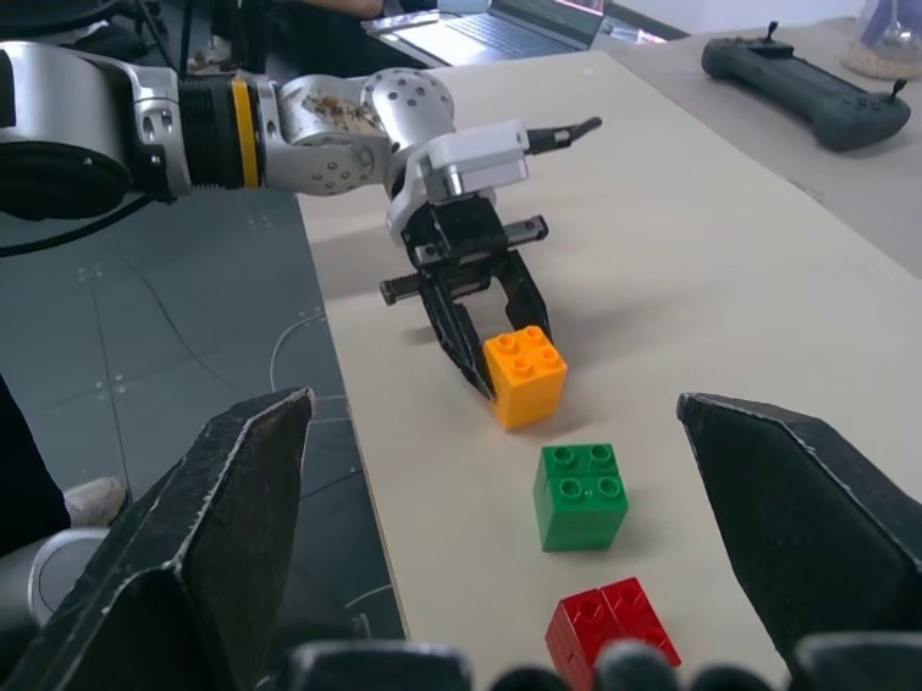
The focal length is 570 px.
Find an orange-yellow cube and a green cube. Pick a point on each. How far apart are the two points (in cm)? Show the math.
Orange-yellow cube: at (526, 366), depth: about 27.0 cm
Green cube: at (581, 497), depth: about 23.1 cm
Gap across the image: about 5.5 cm
Depth gap = 27.0 - 23.1 = 3.9 cm
Straight-line distance = sqrt(gap across the image^2 + depth gap^2) = sqrt(5.5^2 + 3.9^2) = 6.7 cm
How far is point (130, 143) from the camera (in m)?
0.287
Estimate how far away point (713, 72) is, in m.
0.620
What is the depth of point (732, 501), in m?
0.086
